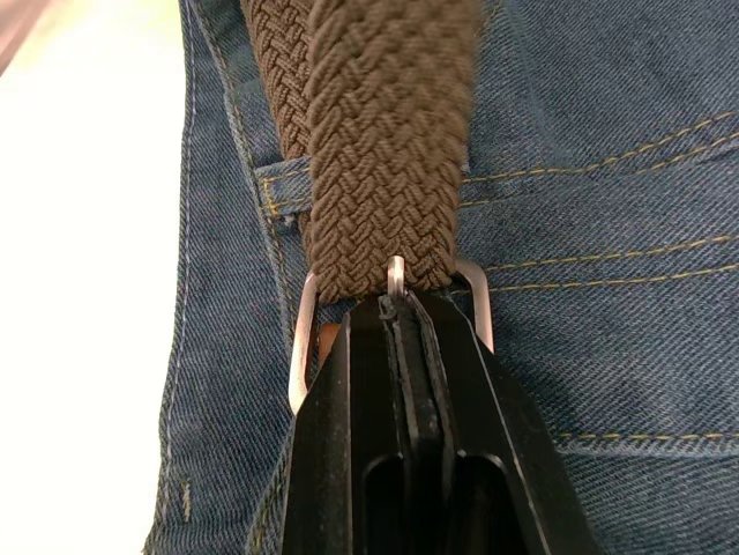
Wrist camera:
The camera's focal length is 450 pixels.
Question: What's the range from the camera to the brown weave at (388, 138) in mm?
Answer: 79

Question: Estimate the camera's range to the silver buckle at (301, 347). Measure in mm.
Answer: 90

Question: Which is further into the scene, pixel (510, 157) or pixel (398, 264)?
Answer: pixel (510, 157)

Question: Quick one: depth of pixel (251, 463) in mm?
Answer: 96

Question: What's the depth of pixel (443, 131) in this frame in mm?
Answer: 79

Question: what depth is pixel (596, 230) at
Measure in mm.
Answer: 97

Question: How far is the silver buckle at (301, 347) from the brown weave at (388, 138) in mm?
Answer: 43

Question: Camera distance of pixel (371, 198) in mm?
Answer: 84

